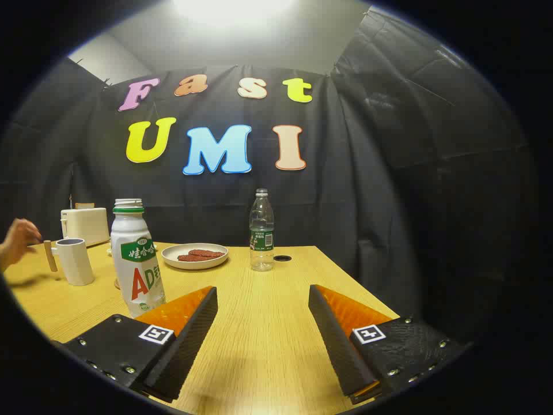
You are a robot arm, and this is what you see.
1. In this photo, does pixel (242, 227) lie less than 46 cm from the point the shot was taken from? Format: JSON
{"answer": false}
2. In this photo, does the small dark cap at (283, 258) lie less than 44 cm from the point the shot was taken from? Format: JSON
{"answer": false}
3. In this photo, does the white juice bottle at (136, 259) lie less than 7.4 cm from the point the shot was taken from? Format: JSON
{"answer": false}
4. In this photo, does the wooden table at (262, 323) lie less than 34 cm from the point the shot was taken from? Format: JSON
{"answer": true}
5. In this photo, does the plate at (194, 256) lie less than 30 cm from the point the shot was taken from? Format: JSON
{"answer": false}
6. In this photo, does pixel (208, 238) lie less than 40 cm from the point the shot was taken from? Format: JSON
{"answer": false}
